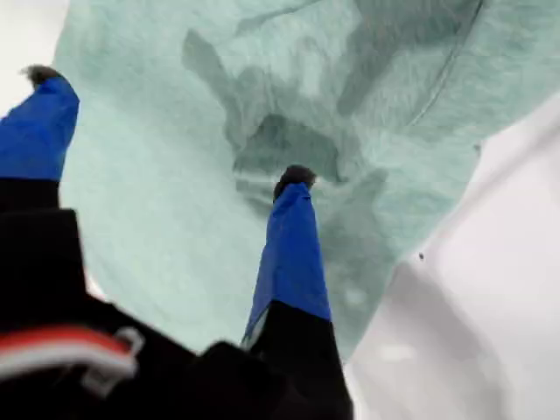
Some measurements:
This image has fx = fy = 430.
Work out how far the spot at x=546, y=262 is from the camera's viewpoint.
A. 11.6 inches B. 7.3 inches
B. 7.3 inches
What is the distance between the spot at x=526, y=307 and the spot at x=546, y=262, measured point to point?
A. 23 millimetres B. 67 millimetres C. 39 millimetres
A. 23 millimetres
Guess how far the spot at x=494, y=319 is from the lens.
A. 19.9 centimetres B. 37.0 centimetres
A. 19.9 centimetres
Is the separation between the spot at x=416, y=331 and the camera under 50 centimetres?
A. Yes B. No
A. Yes
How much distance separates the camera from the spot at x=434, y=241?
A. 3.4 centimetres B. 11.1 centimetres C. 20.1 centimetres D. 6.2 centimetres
C. 20.1 centimetres
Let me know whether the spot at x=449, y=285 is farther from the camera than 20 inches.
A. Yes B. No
B. No
